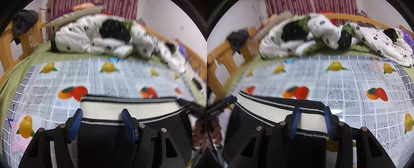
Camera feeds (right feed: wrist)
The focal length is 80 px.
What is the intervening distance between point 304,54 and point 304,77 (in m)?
0.16

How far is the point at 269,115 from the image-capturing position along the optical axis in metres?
0.13

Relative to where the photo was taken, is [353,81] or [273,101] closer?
[273,101]

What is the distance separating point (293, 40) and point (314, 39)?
0.10 metres

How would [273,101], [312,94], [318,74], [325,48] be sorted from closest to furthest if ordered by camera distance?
[273,101], [312,94], [318,74], [325,48]

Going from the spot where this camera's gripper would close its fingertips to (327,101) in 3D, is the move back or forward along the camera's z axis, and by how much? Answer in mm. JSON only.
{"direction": "forward", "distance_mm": 64}

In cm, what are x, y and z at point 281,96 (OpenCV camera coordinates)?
(-9.2, 2.6, 22.7)

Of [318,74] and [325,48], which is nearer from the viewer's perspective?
[318,74]

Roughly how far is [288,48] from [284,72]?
0.16m

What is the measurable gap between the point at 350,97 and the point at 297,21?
0.43m

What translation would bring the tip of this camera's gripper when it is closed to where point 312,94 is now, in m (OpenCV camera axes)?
(-0.001, -0.019, 0.085)

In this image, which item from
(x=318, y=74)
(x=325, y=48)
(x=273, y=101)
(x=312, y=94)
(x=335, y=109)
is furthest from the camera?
(x=325, y=48)

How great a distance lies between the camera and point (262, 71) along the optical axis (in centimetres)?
36.7

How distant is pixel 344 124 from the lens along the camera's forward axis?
0.07m

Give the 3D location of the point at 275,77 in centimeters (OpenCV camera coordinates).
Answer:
(-15.3, -4.4, 30.5)

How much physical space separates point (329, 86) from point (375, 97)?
14.3cm

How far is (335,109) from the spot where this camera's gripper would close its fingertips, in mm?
71

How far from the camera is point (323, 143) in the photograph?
0.09m

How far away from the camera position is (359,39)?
34.2 centimetres

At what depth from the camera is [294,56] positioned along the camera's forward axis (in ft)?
1.27

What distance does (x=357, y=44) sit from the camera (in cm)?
37.5

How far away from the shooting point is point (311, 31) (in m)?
0.32

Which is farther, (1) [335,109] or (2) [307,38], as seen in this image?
(2) [307,38]

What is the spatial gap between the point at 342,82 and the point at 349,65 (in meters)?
0.10

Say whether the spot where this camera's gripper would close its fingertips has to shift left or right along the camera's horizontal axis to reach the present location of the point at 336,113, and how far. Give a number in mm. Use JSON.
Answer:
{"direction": "right", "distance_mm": 54}

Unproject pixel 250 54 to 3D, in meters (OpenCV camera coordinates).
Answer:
(-0.712, -0.387, 0.658)

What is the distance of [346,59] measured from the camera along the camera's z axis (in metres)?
0.30
